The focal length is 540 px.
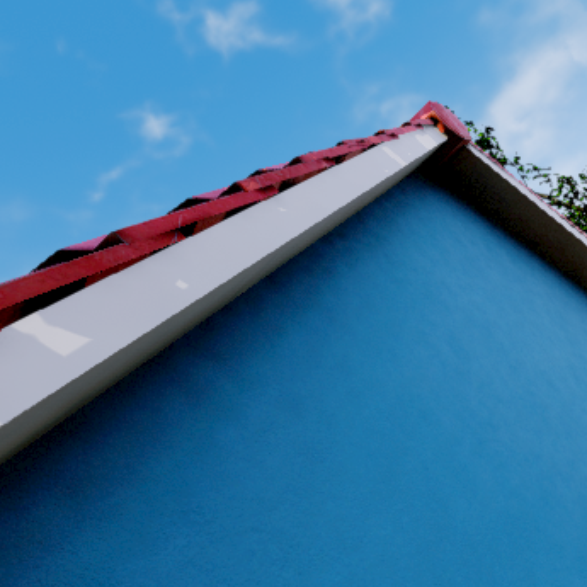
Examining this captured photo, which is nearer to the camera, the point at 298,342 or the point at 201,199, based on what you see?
the point at 201,199

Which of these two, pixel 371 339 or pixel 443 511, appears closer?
pixel 443 511

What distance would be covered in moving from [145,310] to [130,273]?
0.31 feet

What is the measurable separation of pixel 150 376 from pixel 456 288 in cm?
191

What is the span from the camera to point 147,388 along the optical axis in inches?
55.1

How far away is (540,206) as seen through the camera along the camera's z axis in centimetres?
395

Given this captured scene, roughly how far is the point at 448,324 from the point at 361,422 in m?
0.97

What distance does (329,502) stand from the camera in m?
1.52

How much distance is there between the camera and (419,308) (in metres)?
2.47

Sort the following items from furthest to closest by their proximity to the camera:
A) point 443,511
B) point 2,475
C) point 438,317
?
point 438,317, point 443,511, point 2,475

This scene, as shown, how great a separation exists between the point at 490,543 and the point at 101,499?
4.24ft

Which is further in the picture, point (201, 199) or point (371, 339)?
point (371, 339)

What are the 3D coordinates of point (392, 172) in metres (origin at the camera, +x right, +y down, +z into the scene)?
(0.46, -0.56, 2.45)

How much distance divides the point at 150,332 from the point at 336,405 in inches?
31.5

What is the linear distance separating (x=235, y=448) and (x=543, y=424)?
1.75 m

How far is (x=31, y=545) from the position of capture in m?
1.07

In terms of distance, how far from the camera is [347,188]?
2.06 m

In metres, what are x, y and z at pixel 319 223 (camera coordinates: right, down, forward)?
(0.09, -0.24, 1.83)

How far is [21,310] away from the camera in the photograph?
1386mm

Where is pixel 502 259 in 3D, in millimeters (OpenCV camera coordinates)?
(1448, -238, 3609)

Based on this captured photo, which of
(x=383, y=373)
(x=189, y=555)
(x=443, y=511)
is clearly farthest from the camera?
(x=383, y=373)

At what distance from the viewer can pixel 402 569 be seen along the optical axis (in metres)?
1.53

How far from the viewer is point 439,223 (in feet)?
10.8
